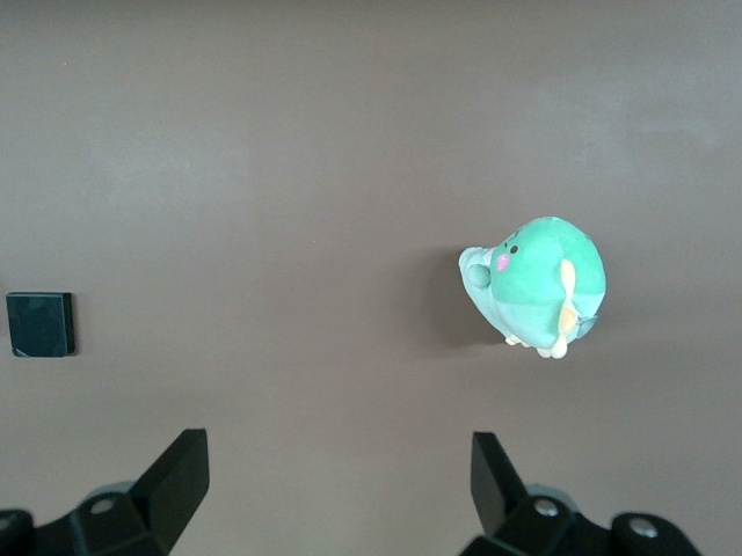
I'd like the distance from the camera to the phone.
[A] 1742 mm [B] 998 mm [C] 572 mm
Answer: C
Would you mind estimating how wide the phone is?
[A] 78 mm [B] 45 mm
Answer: A
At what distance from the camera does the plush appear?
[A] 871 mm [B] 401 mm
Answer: B
